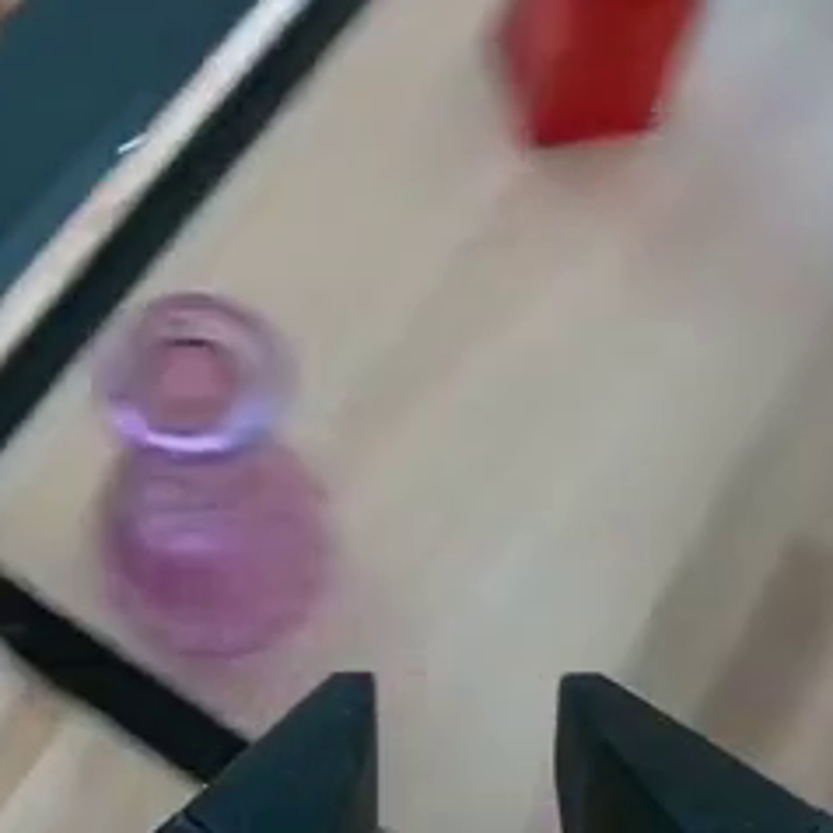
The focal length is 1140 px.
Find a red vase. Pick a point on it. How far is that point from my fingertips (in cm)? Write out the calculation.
Where the fingertips would meet: pixel (483, 726), depth ~ 11.0 cm
Red vase: pixel (600, 12), depth ~ 35.1 cm
Forward = object depth - fingertip depth = 35.1 - 11.0 = 24.1 cm
Right of the fingertips ~ 5.9 cm
Down from the fingertips ~ -17.9 cm
Total distance = sqrt(forward**2 + right**2 + down**2) = sqrt(24.1**2 + 5.9**2 + (-17.9)**2) = 30.6 cm
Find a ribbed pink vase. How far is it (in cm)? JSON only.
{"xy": [218, 547], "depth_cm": 28.1}
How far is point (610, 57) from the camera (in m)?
0.368
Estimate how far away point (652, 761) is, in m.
0.084
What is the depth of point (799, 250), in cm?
40.0
